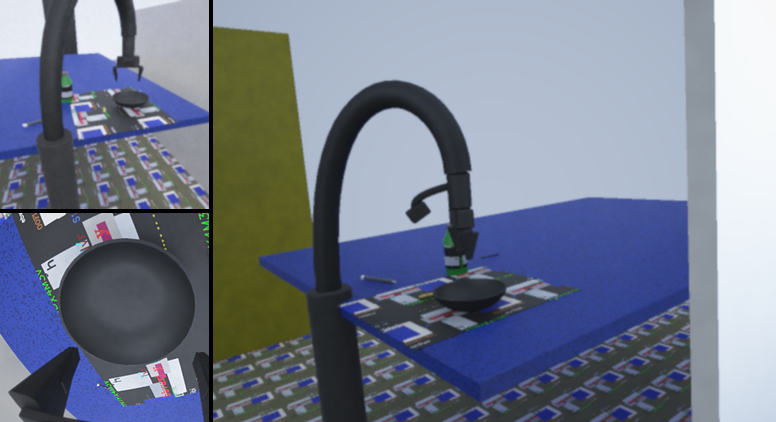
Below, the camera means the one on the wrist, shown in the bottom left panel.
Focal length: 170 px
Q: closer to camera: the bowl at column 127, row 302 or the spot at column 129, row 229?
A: The spot at column 129, row 229
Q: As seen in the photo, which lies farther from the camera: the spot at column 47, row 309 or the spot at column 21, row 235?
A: The spot at column 47, row 309
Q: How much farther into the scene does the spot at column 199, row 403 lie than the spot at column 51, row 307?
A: 46 millimeters
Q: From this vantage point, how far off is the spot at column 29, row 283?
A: 197 millimeters
